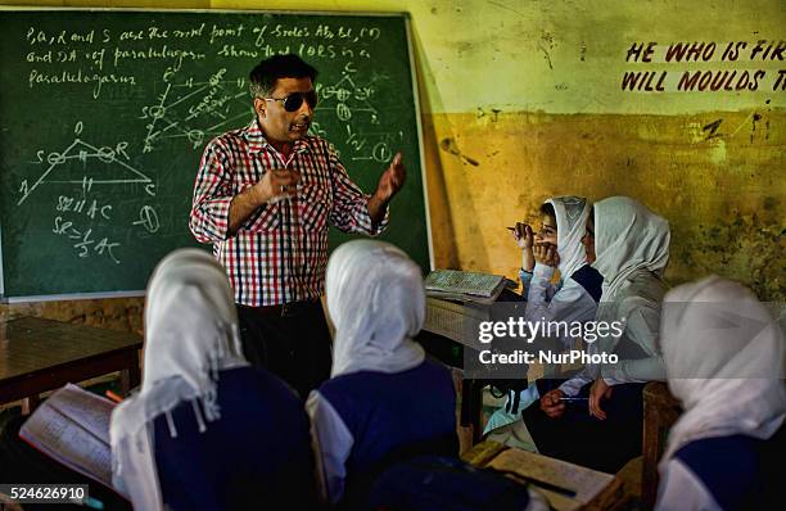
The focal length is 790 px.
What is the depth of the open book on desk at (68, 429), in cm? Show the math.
Edges: (19, 431), (111, 477)
Real size: about 25.0 cm
Apparent size = sqrt((111 - 19)^2 + (477 - 431)^2) = 103 px
Depth = focal length * real size / apparent size = 790 * 25.0 / 103 = 191.7 cm
